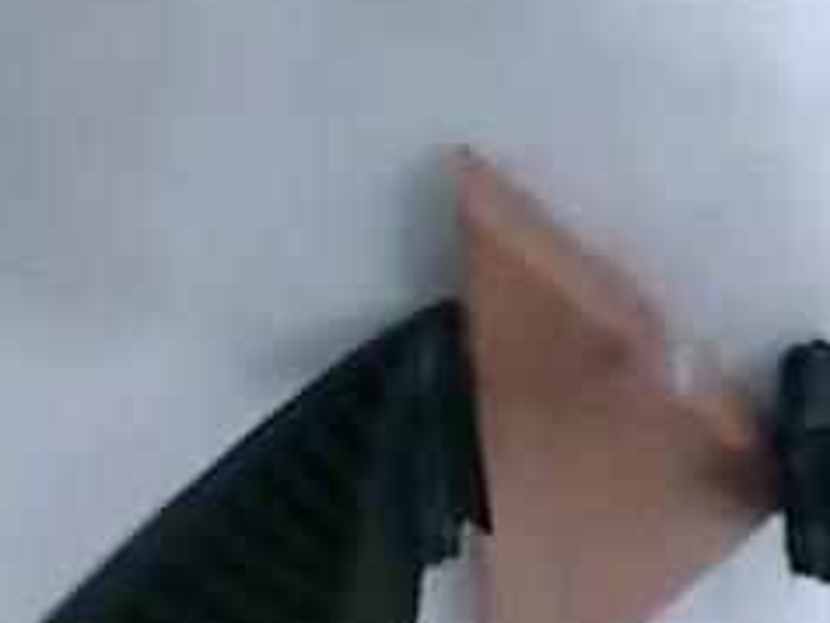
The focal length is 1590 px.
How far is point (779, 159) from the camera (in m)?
0.12
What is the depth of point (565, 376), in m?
0.12
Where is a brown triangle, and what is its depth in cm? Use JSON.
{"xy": [628, 477], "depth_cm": 12.6}
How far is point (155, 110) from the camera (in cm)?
11.9
